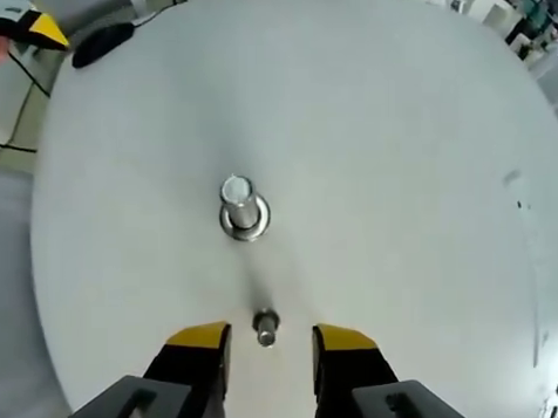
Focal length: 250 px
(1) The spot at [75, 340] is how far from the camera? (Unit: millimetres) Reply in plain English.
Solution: The camera is separated from the spot at [75, 340] by 149 mm.
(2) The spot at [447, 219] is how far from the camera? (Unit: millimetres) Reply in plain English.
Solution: The camera is separated from the spot at [447, 219] by 201 mm.
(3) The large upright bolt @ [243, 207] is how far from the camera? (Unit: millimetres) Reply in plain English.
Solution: The camera is separated from the large upright bolt @ [243, 207] by 131 mm.
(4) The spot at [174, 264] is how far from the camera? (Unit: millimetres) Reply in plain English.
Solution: The camera is separated from the spot at [174, 264] by 178 mm.
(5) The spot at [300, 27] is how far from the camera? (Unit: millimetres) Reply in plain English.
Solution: The camera is separated from the spot at [300, 27] by 268 mm.
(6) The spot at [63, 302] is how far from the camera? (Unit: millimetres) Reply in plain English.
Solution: The camera is separated from the spot at [63, 302] by 158 mm.
